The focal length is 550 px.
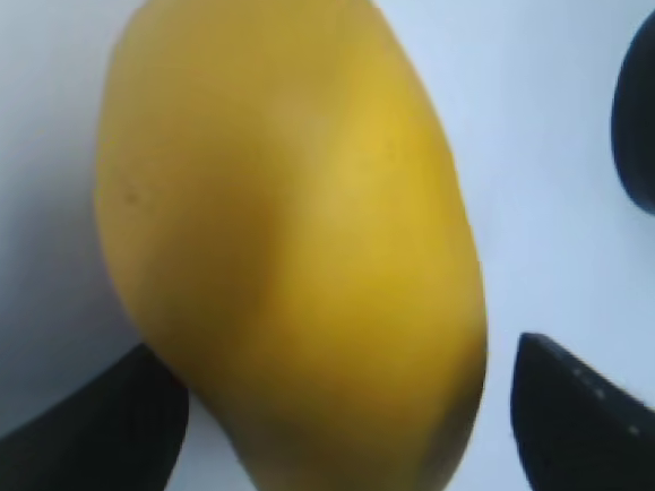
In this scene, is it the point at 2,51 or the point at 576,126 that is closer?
the point at 2,51

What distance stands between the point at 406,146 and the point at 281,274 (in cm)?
2.6

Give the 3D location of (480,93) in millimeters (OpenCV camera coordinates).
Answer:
(42, -42, 153)

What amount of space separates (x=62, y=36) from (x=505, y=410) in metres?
0.164

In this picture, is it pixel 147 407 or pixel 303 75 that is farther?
pixel 147 407

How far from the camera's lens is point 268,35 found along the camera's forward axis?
74mm

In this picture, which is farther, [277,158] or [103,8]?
[103,8]

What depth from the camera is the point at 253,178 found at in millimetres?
75

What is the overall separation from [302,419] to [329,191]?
0.118ft

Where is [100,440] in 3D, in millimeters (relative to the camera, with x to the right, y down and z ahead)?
(-33, 29, 84)

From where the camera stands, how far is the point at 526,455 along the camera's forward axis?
0.372ft

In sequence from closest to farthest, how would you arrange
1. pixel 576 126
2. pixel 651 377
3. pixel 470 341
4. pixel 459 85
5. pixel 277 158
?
pixel 277 158, pixel 470 341, pixel 459 85, pixel 576 126, pixel 651 377

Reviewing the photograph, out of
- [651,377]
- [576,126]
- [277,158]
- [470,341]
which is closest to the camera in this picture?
[277,158]

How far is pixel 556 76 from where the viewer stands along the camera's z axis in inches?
6.45

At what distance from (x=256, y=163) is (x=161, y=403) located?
5.6cm

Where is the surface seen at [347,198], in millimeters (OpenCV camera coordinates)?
(3, -7, 77)

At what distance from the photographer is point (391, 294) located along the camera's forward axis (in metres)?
0.084

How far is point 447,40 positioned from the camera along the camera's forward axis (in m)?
0.144

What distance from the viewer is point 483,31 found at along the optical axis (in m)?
0.148

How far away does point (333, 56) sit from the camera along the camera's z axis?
0.077m

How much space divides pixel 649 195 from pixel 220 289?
16.6cm

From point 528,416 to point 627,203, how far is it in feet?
0.373

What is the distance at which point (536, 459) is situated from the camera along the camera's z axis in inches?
4.26
